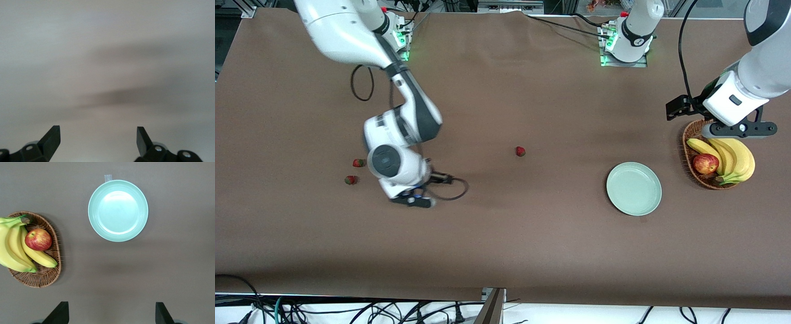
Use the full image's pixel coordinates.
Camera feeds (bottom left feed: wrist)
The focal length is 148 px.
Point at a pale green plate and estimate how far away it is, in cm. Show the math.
Position in the image: (118, 210)
Edge pixels: (89, 199), (146, 222)
Size in pixels = sqrt((146 - 89)^2 + (222 - 199)^2) = 61 px
Actual size: about 20.0 cm
Distance = focal length * actual size / size in pixels = 148 * 20.0 / 61 = 48.5 cm
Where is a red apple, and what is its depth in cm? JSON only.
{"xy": [38, 239], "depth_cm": 46.7}
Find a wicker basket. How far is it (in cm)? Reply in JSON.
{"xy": [44, 278], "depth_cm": 55.9}
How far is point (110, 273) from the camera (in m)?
0.56
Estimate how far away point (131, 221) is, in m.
0.51
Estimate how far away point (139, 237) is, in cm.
52.6
